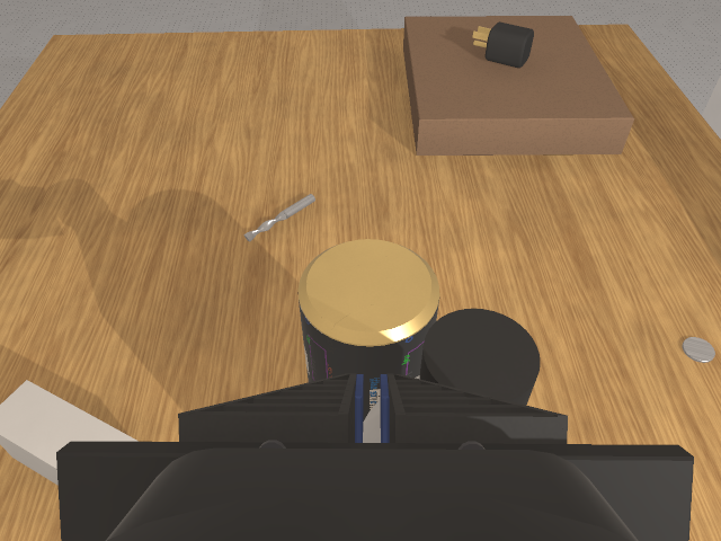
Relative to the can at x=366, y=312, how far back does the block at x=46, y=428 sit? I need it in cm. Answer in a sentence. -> Seen from the camera, the block at x=46, y=428 lies further off than the can at x=366, y=312 by about 5.3 cm.
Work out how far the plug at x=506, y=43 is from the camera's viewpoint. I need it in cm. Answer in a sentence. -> Measured from the camera, the plug at x=506, y=43 is 56.8 cm away.
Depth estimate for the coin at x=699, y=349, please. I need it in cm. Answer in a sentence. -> Relative to the camera, the coin at x=699, y=349 sits at a depth of 39.3 cm.
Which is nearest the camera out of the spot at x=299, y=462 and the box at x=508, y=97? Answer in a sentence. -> In the comparison between the spot at x=299, y=462 and the box at x=508, y=97, the closer to the camera is the spot at x=299, y=462.
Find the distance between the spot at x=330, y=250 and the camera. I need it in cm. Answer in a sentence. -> Seen from the camera, the spot at x=330, y=250 lies at a depth of 28.8 cm.
